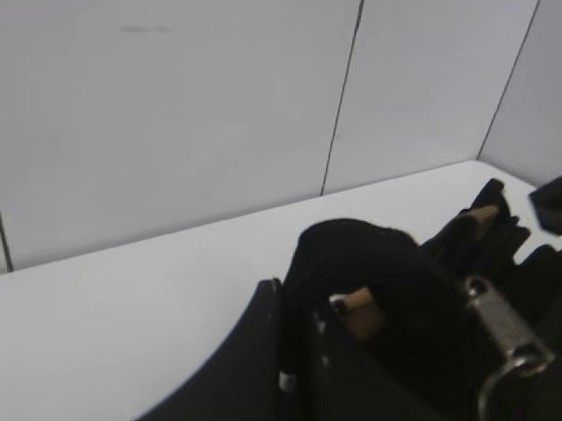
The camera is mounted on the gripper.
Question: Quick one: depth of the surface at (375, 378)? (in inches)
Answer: 2.9 in or so.

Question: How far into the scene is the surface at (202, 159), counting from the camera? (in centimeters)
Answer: That's 48.7 cm.

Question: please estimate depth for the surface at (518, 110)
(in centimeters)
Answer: Looks like 77.8 cm.

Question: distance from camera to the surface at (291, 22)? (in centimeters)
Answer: It's about 46.5 cm away.

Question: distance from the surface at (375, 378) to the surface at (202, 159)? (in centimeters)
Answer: Around 43.3 cm.

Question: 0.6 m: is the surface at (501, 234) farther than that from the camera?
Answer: no

